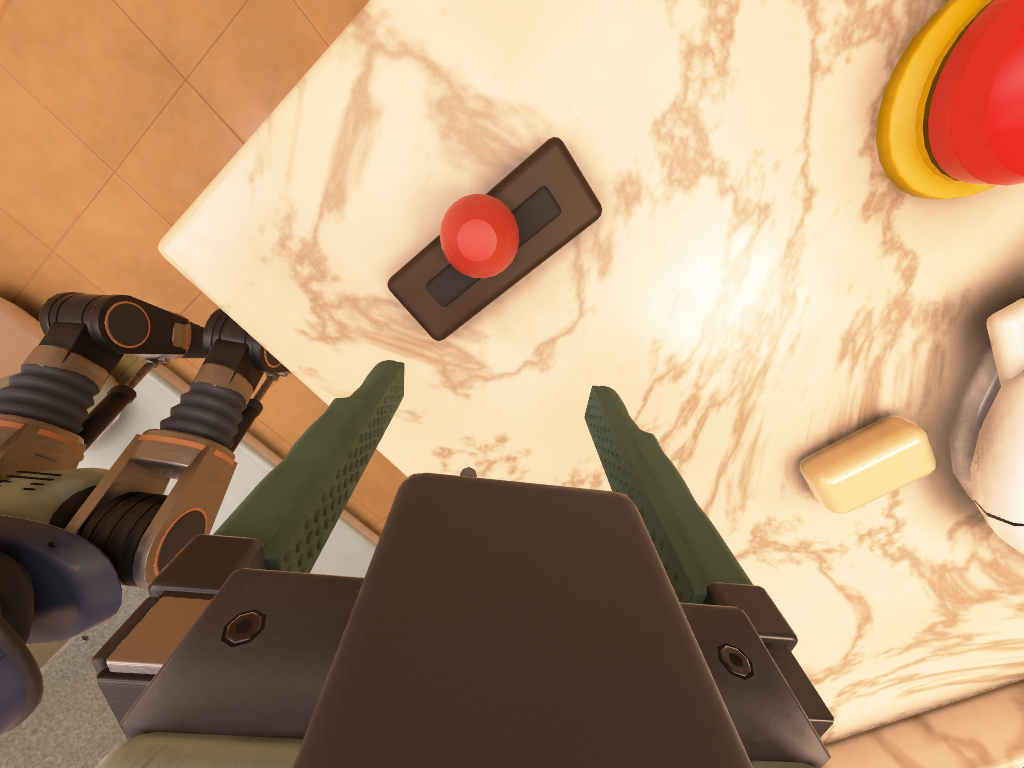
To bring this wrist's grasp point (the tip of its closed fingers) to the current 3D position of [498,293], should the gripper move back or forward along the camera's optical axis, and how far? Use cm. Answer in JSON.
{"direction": "forward", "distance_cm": 6.6}

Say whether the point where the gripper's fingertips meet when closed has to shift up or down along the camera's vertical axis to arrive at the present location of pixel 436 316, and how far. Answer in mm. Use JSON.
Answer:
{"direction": "up", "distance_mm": 45}

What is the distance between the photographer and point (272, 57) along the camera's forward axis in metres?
0.90

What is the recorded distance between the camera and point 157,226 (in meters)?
1.05

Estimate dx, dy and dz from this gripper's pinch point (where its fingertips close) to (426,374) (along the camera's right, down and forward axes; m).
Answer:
(-0.055, -0.010, 0.106)

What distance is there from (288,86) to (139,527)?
100.4cm

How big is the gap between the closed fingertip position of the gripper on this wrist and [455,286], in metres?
0.09

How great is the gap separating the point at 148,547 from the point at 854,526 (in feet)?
2.70

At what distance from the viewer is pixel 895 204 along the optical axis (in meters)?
0.23

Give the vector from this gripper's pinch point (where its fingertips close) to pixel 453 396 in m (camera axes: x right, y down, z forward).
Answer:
(-0.037, 0.006, 0.114)

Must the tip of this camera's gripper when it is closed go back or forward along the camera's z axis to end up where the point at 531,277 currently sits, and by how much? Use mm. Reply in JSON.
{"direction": "forward", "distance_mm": 78}

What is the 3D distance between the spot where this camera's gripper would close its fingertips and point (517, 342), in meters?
0.10

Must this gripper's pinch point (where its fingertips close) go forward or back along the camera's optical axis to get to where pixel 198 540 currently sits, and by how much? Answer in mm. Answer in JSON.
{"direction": "back", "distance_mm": 100}

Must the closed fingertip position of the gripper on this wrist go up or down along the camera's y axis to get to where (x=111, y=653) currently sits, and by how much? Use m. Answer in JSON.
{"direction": "down", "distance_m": 0.034}

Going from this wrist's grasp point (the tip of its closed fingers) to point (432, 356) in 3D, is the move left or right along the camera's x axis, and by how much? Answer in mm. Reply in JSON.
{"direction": "left", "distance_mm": 50}

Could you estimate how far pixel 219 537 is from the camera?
0.228 feet

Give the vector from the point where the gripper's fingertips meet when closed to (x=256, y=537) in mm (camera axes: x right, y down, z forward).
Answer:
(-43, 26, -95)

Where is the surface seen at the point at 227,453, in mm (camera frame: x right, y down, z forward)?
(-481, 117, 646)

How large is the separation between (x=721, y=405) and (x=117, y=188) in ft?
4.94

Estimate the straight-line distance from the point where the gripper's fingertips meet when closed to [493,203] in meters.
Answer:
0.10
